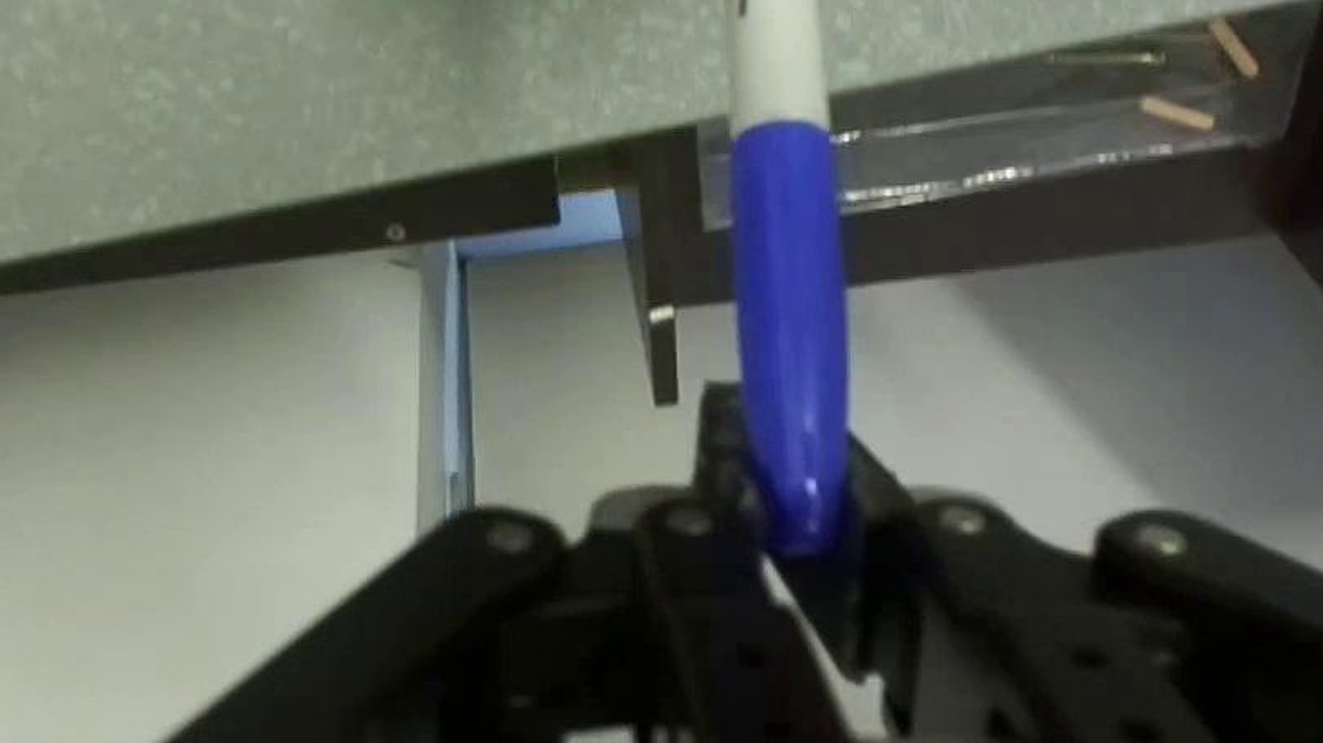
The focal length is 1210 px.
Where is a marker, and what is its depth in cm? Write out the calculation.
Location: (785, 215)
Edges: (734, 137), (828, 133)
Size in the image = sqrt((828 - 734)**2 + (137 - 133)**2) = 94 px
True size ~ 1.2 cm
Distance = focal length * true size / size in the image = 1210 * 1.2 / 94 = 15.4 cm
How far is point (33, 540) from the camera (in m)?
0.702
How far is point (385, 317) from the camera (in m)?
0.838
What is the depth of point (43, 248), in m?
0.344
